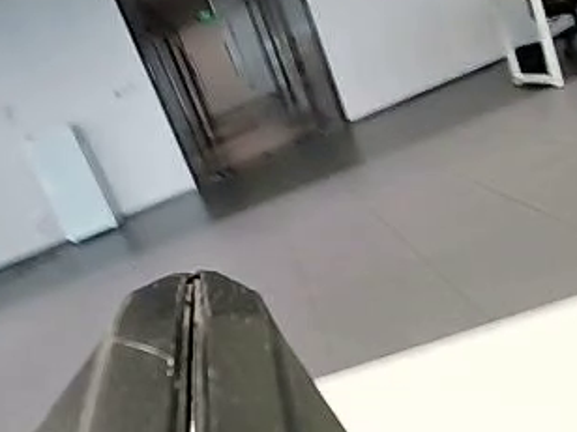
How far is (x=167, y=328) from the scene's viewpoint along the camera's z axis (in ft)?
0.241

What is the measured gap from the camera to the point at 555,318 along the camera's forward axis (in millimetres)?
505

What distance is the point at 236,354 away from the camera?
6.9cm

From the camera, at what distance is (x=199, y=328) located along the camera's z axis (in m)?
0.074

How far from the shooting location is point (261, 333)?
0.074 m
